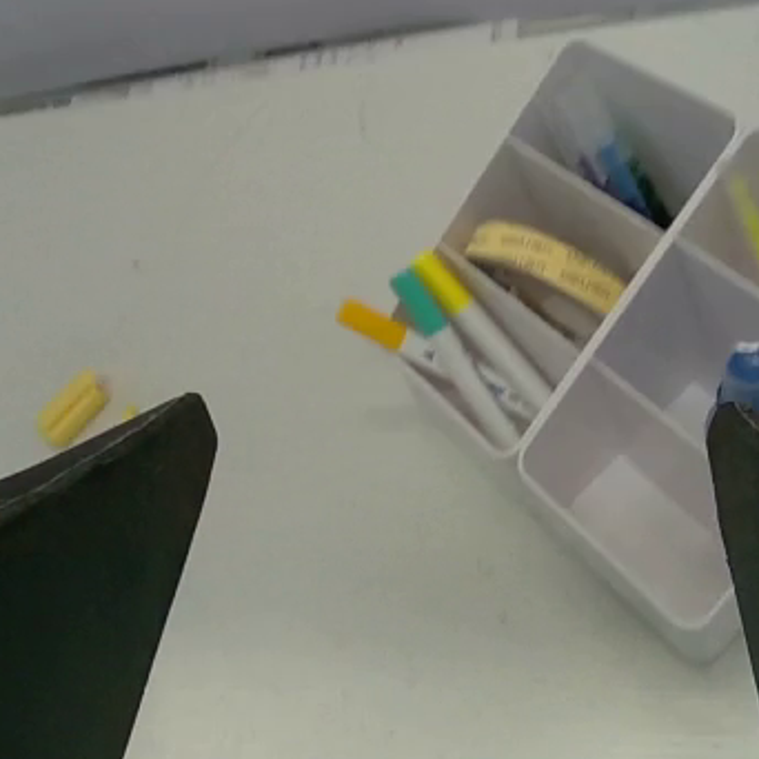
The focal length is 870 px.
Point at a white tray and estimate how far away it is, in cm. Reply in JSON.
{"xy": [611, 462], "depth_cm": 39.9}
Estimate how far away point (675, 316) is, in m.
0.35
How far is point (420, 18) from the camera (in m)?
0.64
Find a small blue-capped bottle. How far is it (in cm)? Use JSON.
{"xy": [749, 385], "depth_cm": 26.9}
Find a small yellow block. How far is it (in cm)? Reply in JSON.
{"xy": [83, 400], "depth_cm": 49.6}
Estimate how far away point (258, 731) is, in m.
0.38
